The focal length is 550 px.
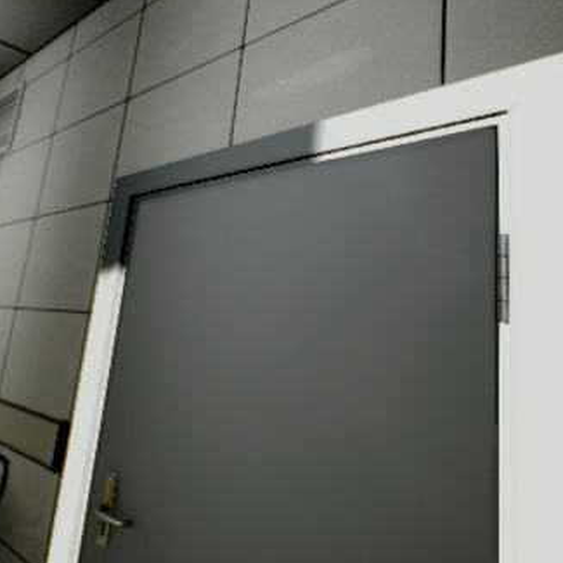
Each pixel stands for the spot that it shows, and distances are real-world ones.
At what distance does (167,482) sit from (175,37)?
1.73 metres

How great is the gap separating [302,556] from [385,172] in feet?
3.08

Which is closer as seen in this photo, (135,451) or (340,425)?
(340,425)

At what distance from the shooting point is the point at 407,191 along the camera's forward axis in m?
1.32

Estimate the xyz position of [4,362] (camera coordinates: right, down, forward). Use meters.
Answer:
(-1.42, 0.39, 2.95)

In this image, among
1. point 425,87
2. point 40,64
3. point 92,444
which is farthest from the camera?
point 40,64

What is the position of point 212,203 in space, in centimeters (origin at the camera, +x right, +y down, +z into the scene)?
(-24, -28, 188)

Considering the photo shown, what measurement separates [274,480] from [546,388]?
744 mm

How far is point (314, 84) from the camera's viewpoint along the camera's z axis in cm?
163

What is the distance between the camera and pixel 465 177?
4.00ft

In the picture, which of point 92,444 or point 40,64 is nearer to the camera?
point 92,444

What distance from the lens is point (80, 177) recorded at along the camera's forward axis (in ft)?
8.89

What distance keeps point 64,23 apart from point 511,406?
321 cm

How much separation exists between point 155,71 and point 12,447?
69.3 inches

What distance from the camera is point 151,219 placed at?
214 cm

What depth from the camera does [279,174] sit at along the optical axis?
5.44 feet

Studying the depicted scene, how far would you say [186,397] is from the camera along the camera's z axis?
181 centimetres

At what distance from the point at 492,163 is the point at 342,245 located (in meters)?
0.44

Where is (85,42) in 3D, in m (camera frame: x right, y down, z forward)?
(-1.11, -1.37, 3.00)

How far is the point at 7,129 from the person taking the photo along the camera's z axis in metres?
3.61

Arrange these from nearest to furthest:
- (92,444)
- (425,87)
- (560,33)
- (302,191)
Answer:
(560,33) → (425,87) → (302,191) → (92,444)

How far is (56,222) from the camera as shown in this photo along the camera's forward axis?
2.82 meters

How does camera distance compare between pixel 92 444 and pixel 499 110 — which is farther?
pixel 92 444
